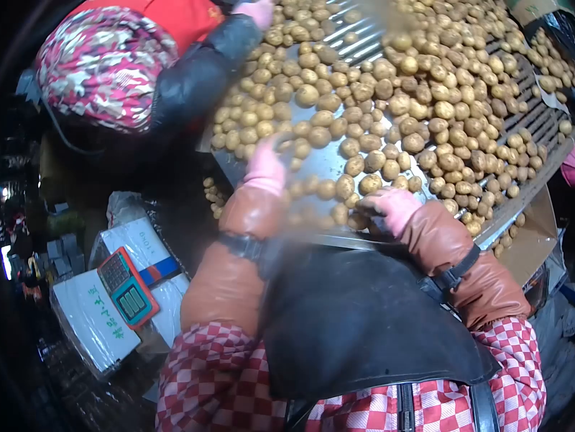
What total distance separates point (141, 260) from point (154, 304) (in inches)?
10.53

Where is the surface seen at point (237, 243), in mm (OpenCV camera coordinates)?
(-81, 44, 351)

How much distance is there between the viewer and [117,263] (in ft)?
1.88

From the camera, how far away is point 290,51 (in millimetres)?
490

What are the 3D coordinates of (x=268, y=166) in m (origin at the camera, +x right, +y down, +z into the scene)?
(-0.034, -0.086, 0.378)

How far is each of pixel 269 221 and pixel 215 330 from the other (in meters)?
0.19

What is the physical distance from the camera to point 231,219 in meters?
0.36

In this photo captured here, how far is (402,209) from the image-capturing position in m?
0.34

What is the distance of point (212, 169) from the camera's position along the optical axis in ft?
3.04

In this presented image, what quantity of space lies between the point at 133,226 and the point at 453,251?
1092 mm

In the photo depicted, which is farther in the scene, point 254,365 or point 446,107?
point 446,107

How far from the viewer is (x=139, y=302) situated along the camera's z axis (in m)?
0.56

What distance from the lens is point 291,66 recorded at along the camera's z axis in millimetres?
463

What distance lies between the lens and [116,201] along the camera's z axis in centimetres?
96.1

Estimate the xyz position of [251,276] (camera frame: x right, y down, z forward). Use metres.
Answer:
(-0.060, 0.099, 0.353)

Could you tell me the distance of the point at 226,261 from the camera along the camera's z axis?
34.0 centimetres

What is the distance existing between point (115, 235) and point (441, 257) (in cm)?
104.0

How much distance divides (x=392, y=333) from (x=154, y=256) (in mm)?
966

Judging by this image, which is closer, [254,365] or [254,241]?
[254,365]

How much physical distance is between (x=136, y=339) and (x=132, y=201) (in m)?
0.76
